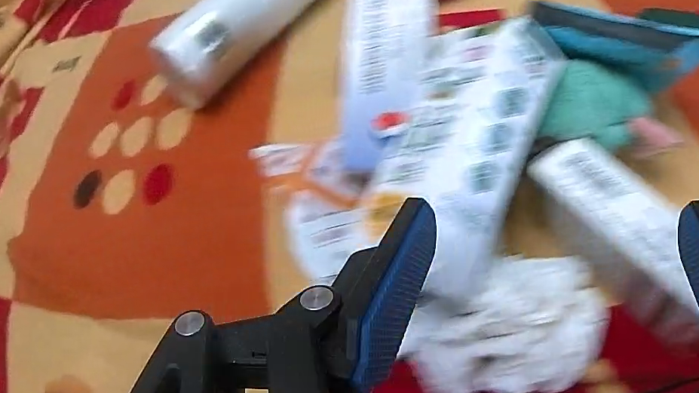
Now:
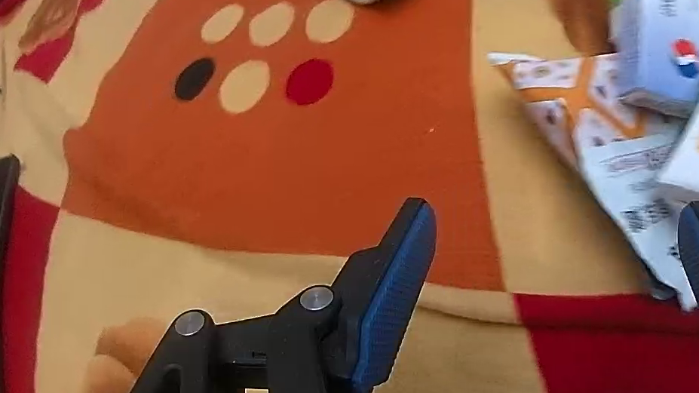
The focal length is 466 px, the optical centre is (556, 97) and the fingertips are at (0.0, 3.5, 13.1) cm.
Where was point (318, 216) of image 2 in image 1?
[159, 289]
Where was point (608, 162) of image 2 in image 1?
[317, 234]
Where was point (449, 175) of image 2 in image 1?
[238, 251]
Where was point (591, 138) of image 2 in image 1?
[301, 216]
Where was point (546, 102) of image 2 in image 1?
[276, 188]
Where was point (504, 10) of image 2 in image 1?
[303, 96]
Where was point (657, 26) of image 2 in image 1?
[357, 106]
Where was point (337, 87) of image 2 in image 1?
[174, 186]
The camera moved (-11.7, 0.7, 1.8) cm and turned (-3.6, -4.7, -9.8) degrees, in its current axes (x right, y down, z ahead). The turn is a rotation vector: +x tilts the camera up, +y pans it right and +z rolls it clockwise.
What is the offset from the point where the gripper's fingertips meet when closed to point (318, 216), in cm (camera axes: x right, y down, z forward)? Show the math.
Match in image 1: (159, 289)
Lens distortion: too large to triangulate
Depth ~ 17.5 cm
Right of the camera ~ -10.1 cm
Down from the camera ~ 5.1 cm
Offset = (right, down, depth) - fingertips = (-10.1, 5.1, 17.5) - (0.0, 3.5, 13.1) = (-10.1, 1.6, 4.4) cm
Between the fingers? no
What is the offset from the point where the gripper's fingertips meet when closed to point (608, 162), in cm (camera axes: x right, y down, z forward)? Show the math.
Match in image 1: (317, 234)
Lens distortion: too large to triangulate
Depth ~ 17.1 cm
Right of the camera = (x - centre x) * depth / focal length = (608 - 556) * 17.1 / 466 = 1.9 cm
Down from the camera = (y - centre y) * depth / focal length = (162 - 97) * 17.1 / 466 = 2.4 cm
Offset = (right, down, depth) - fingertips = (1.9, 2.4, 17.1) - (0.0, 3.5, 13.1) = (1.9, -1.1, 4.0) cm
Between the fingers? no
